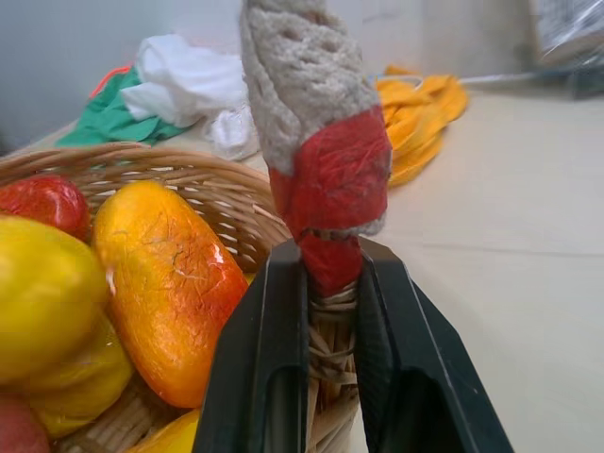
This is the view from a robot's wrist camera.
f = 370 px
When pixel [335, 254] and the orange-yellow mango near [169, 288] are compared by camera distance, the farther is the orange-yellow mango near [169, 288].
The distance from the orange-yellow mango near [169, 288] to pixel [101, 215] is 2 inches.
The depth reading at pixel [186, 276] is 6 inches.
